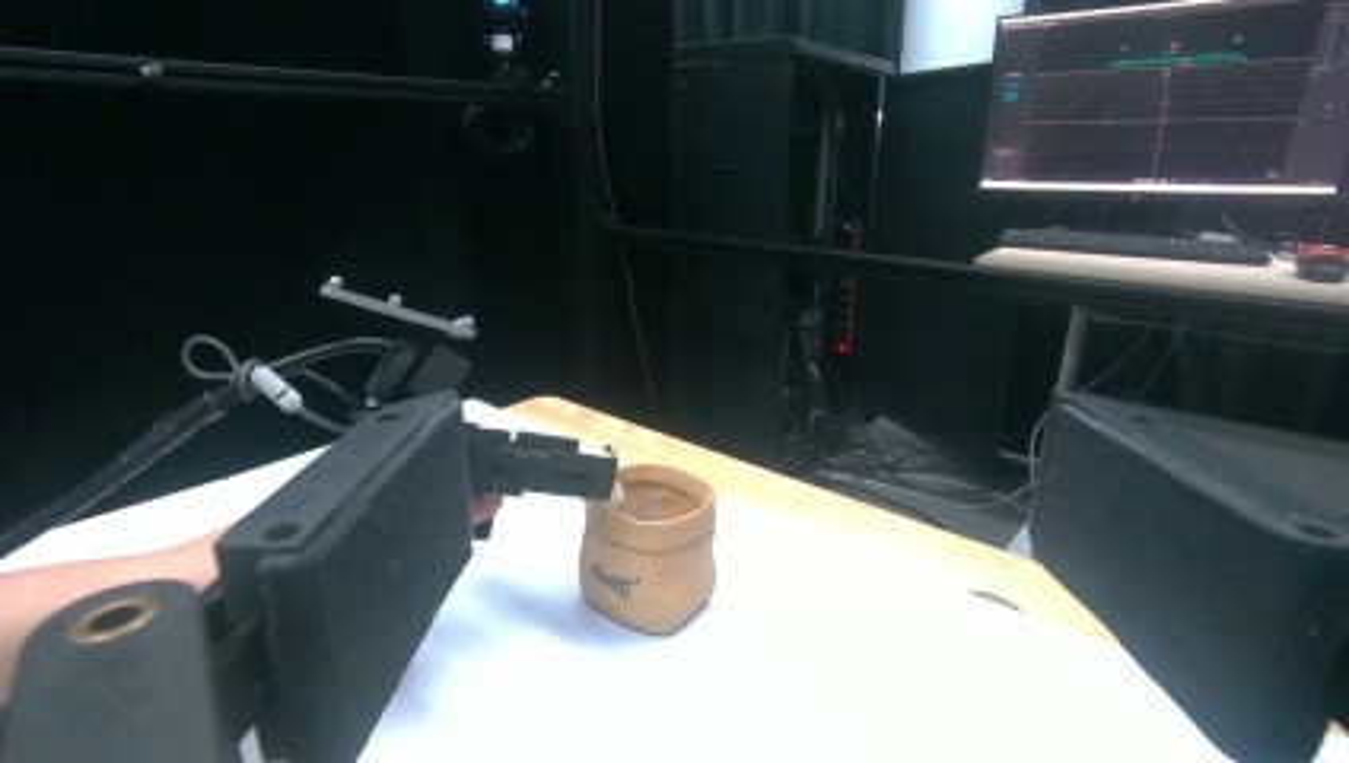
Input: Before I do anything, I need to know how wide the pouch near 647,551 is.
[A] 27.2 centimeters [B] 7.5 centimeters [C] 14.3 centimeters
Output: B
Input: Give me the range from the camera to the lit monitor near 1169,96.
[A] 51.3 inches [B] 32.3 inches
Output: A
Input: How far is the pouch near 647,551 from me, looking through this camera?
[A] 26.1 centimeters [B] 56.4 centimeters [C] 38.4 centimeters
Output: C
